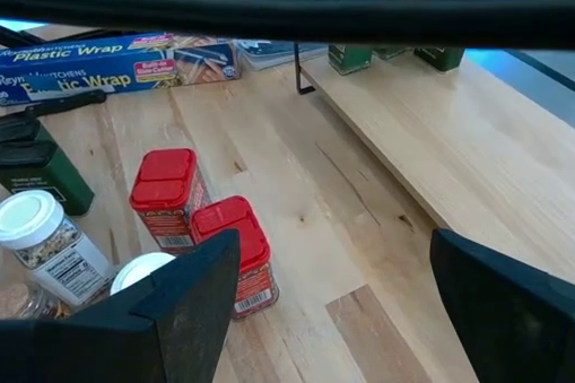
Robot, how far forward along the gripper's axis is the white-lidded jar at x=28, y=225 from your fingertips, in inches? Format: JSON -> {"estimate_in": 4.9}
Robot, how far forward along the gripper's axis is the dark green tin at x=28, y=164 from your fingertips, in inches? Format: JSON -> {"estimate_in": 8.5}
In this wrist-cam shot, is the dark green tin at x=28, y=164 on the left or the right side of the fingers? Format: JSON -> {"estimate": "left"}
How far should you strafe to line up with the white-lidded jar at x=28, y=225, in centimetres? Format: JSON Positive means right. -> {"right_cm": -19.8}
